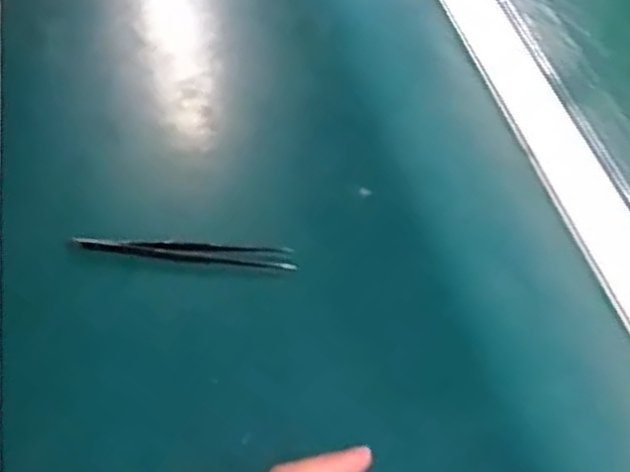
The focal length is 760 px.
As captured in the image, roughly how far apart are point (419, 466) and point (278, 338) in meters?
0.098

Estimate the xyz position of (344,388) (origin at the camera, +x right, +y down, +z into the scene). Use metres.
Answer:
(0.014, 0.082, 0.408)

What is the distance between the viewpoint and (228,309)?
16.97 inches

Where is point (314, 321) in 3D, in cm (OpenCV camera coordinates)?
(-0.2, 4.8, 42.9)

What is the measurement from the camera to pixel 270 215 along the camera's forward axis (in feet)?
1.553

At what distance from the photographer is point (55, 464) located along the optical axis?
0.355 meters

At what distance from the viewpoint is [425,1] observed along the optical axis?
646 millimetres

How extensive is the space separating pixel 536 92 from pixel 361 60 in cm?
12.8

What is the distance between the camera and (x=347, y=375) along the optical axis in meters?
0.413

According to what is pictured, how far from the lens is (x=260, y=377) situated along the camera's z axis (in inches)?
15.95

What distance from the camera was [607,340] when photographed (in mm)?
455

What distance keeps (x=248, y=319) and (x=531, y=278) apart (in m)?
0.169

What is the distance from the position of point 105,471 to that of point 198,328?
0.098m

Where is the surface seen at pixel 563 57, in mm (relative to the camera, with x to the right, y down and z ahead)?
(180, -131, 624)

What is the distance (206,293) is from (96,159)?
0.416 feet

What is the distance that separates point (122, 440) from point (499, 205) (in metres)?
0.280

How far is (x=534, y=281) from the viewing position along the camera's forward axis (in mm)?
475

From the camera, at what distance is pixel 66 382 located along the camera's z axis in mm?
388
